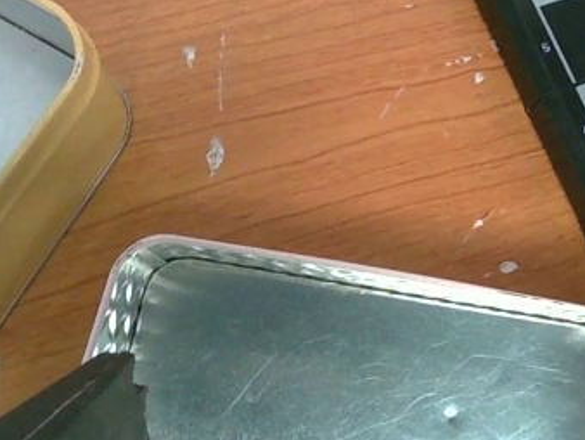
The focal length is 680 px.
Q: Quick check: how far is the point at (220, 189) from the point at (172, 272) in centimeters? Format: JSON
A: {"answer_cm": 3.2}
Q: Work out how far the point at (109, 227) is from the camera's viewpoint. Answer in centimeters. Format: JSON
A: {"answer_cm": 23.4}
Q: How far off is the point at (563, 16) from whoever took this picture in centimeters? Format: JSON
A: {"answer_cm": 23.3}
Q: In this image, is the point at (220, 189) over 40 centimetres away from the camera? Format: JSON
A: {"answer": false}
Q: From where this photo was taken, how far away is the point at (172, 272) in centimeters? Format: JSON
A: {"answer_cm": 22.8}
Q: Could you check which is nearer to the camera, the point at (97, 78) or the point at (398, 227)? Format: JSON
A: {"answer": "point at (97, 78)"}
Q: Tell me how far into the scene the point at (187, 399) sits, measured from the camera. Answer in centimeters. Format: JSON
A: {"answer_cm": 22.1}
